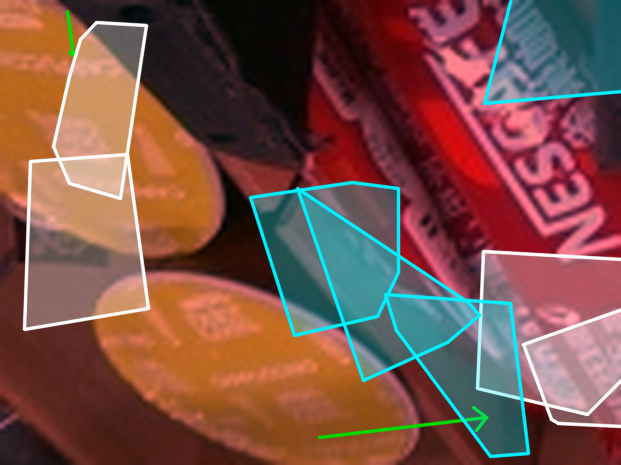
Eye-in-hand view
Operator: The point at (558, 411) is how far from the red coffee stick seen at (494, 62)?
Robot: 7.8 cm
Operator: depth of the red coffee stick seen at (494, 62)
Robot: 10.4 cm
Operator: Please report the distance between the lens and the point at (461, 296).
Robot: 12.9 cm
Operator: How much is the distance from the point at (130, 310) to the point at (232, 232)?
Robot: 2.1 cm
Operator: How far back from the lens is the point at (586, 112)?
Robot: 10.9 cm
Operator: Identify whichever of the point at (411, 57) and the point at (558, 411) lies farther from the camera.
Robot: The point at (558, 411)
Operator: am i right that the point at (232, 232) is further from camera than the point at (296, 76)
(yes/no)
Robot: Yes
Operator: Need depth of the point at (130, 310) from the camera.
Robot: 16.0 cm
